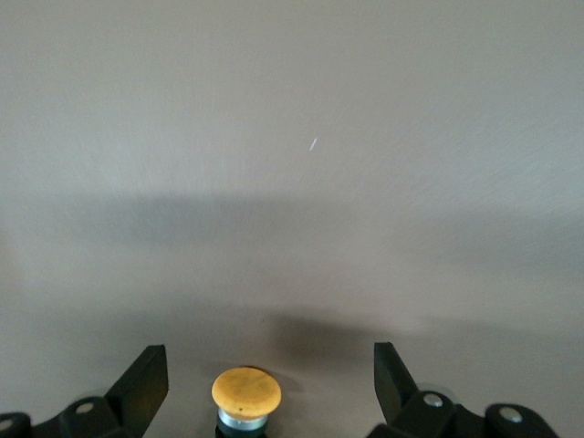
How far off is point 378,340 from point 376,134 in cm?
11.9

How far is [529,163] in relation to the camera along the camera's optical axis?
0.187 metres

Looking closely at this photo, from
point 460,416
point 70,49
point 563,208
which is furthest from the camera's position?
point 70,49

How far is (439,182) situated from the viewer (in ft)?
0.642

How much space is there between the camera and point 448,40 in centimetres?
19.1

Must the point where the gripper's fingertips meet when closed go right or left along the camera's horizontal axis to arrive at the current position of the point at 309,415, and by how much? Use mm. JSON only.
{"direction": "right", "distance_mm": 20}

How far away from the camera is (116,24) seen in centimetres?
22.2

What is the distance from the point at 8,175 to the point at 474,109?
30.2cm

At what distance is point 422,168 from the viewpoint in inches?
7.76

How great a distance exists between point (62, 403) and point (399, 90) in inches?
11.94

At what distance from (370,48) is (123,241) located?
7.67 inches

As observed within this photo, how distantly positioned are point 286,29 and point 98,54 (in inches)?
4.85

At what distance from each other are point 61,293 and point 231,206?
0.452ft

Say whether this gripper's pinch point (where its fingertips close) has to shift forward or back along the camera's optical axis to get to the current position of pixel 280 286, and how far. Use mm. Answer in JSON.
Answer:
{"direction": "forward", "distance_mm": 52}

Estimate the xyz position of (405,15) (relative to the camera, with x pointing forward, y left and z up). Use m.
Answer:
(0.194, -0.062, 0.114)

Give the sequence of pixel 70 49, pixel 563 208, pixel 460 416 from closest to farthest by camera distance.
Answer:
pixel 460 416 < pixel 563 208 < pixel 70 49

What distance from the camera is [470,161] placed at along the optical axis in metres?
0.192

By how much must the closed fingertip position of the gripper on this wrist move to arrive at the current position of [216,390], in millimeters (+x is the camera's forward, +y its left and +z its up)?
(41, 34, -39)

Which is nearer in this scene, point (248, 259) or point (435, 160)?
point (435, 160)

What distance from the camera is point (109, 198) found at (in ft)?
0.759

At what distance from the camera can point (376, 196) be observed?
0.664ft

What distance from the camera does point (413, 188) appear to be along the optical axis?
19.9cm

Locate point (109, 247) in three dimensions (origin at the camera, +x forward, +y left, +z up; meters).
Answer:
(0.235, 0.124, -0.018)

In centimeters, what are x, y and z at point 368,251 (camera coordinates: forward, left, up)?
(20.5, -4.3, -1.8)

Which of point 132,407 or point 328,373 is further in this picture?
point 328,373

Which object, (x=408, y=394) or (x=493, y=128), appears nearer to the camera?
(x=408, y=394)

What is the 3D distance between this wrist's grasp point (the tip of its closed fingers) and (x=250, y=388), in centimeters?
6.0
